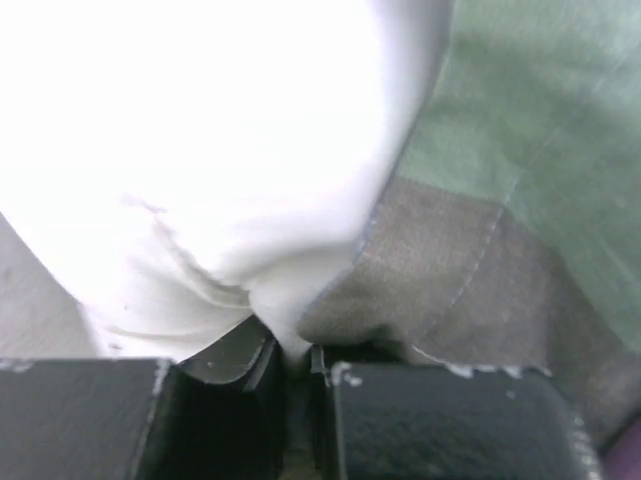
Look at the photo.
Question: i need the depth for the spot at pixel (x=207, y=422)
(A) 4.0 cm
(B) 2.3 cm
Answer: A

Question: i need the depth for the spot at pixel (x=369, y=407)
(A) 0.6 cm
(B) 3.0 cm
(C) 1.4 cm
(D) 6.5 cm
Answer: B

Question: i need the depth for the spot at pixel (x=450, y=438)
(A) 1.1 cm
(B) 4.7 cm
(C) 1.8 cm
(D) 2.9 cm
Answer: D

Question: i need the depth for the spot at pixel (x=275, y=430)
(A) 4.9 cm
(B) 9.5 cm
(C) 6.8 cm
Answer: C

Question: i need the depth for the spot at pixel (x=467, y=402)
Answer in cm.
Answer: 3.1 cm.

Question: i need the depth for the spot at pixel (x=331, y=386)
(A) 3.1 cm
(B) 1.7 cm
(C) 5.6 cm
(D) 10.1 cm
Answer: A

